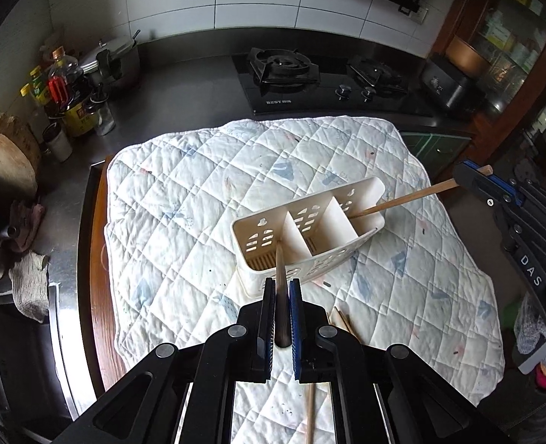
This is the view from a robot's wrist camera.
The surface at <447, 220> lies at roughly 0.44 metres from the camera.
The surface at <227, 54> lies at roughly 0.74 metres from the camera.
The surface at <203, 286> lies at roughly 0.32 metres from the camera.
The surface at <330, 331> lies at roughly 0.07 metres from the camera.
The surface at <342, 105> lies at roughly 0.64 metres from the camera.
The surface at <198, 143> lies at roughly 0.45 metres from the camera.
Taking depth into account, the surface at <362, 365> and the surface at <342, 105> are 0.73 metres apart.
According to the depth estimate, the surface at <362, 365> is 0.06 metres from the camera.
